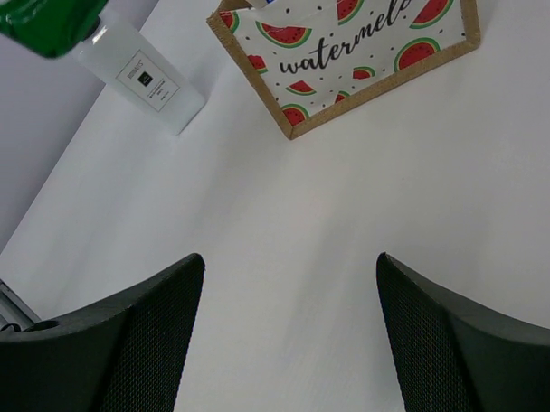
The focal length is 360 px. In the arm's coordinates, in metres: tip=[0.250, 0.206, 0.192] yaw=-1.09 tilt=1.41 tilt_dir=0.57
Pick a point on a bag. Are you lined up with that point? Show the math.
Bag: pixel (354, 56)
Going straight down, the gripper lands at: (394, 331)
Error right in the picture ≈ 0.012 m (measured parallel to the ground, though from here the point appears left of the landing spot)
Error up in the picture ≈ 0.246 m
Picture right, in the arm's axes = (cos(yaw), sin(yaw)) = (cos(-1.09), sin(-1.09)) = (0.462, -0.887)
Picture up, in the arm's axes = (-sin(yaw), cos(yaw)) = (0.887, 0.462)
Move = error right × picture right + error up × picture up = 0.012 × (0.462, -0.887) + 0.246 × (0.887, 0.462) = (0.224, 0.103) m
Target = tip + move = (0.250, 0.206) + (0.224, 0.103) = (0.474, 0.309) m
Distance to move = √(0.224² + 0.103²) = 0.247 m
Lined up (within 0.02 m)? 0.247 ≥ 0.02, so no
